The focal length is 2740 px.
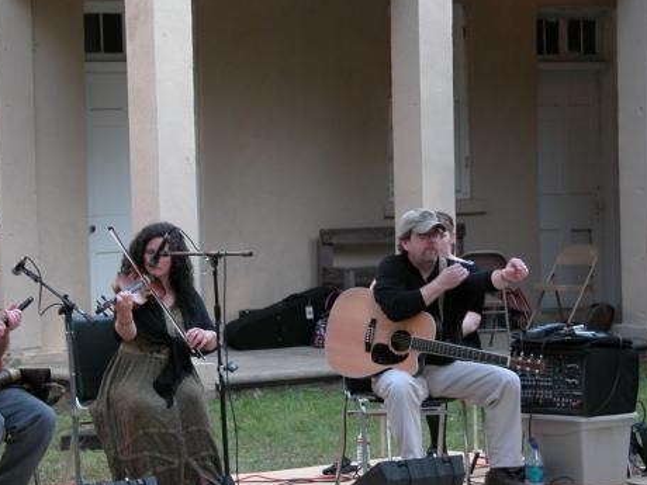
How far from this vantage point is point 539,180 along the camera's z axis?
77.2ft

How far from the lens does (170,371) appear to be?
1161 cm

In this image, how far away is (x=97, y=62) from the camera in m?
20.1

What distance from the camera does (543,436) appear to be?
39.7 feet

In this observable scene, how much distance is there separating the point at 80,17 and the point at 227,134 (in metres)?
1.78

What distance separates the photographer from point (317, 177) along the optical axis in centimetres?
2160

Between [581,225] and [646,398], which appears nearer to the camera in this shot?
[646,398]

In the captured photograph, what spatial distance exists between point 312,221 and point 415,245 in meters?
9.75

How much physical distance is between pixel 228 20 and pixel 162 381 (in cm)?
954

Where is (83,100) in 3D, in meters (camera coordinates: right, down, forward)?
(-1.72, -1.02, 19.65)

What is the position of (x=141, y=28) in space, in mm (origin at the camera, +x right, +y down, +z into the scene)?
(-1157, -1358, 17400)

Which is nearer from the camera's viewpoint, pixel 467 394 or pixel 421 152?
pixel 467 394

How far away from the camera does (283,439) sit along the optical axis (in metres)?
15.3

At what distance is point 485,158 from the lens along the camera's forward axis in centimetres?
2295

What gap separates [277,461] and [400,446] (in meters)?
2.48

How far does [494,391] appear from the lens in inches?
464

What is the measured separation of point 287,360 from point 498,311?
2.14 meters

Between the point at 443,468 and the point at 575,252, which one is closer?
the point at 443,468

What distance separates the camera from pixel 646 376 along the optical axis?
19.0 meters

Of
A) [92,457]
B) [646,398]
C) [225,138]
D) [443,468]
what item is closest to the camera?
[443,468]

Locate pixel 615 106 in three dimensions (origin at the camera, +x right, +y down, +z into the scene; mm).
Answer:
(2521, -1178, 23798)

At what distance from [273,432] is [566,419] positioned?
4060 mm

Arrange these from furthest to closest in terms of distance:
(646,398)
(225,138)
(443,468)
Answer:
(225,138) > (646,398) > (443,468)
